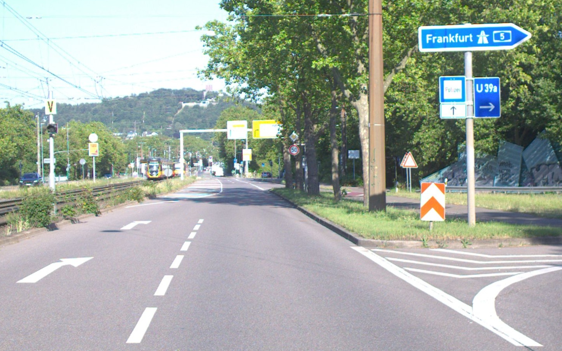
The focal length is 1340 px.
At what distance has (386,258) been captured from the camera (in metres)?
23.7

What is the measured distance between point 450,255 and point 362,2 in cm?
2202

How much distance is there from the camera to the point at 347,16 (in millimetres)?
48566

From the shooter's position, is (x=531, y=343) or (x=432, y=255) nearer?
(x=531, y=343)

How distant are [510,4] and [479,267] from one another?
21.3m

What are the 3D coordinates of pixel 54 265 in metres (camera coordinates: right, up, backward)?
(-3.67, -1.44, -21.52)

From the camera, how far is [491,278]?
19.8 meters

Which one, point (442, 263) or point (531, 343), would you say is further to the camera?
point (442, 263)

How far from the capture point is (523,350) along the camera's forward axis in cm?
1177

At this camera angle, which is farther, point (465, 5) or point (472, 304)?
point (465, 5)

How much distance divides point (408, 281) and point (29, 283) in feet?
17.3

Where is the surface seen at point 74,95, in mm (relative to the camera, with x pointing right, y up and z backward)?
(-5619, 2166, -36327)

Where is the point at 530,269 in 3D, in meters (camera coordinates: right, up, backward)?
(4.01, -1.51, -21.51)

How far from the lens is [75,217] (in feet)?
120

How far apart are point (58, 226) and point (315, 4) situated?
19705 mm

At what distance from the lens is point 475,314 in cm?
1468

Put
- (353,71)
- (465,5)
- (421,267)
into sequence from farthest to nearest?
(353,71)
(465,5)
(421,267)

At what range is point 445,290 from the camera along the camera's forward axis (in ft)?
57.4

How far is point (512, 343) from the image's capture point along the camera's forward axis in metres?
12.2

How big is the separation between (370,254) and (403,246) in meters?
1.86

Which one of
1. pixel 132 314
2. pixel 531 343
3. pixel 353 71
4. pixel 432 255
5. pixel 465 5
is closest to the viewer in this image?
pixel 531 343

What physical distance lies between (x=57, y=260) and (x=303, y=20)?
28.1 meters

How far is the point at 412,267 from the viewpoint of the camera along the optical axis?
852 inches
